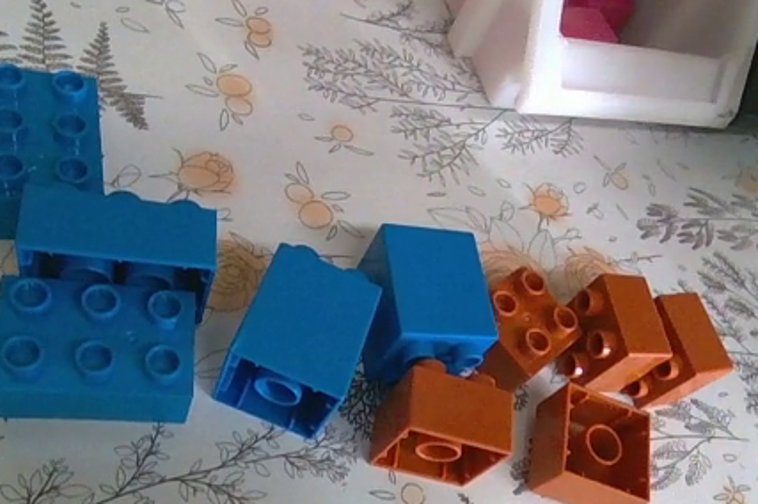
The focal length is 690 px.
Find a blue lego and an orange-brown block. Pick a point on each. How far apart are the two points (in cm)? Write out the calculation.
Blue lego: pixel (299, 343), depth ≈ 18.0 cm
Orange-brown block: pixel (444, 425), depth ≈ 18.5 cm
Difference in the image plane ≈ 4.4 cm
Depth difference = 18.5 - 18.0 = 0.5 cm
Distance = √(difference in the image plane² + depth difference²) = √(4.4² + 0.5²) = 4.4 cm
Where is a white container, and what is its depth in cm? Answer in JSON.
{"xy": [677, 70], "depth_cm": 29.3}
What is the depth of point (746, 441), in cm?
26.9
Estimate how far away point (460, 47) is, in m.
0.30
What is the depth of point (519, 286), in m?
0.23
